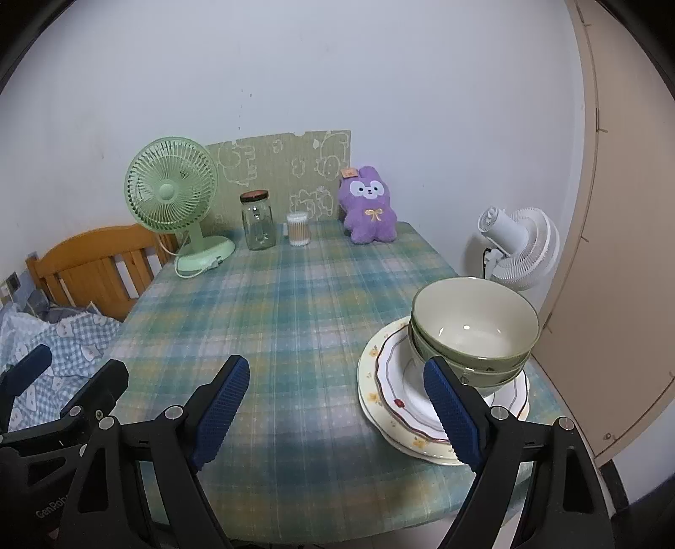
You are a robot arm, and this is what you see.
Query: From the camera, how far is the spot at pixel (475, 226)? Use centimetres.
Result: 83.3 centimetres
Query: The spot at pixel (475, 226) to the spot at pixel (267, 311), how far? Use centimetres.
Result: 79.0 centimetres
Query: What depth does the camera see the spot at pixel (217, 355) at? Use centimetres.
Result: 34.8 centimetres
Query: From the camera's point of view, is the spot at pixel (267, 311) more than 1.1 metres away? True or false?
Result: false
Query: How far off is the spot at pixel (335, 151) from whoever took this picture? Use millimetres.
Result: 652 millimetres
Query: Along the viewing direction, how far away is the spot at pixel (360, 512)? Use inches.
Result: 6.9 inches
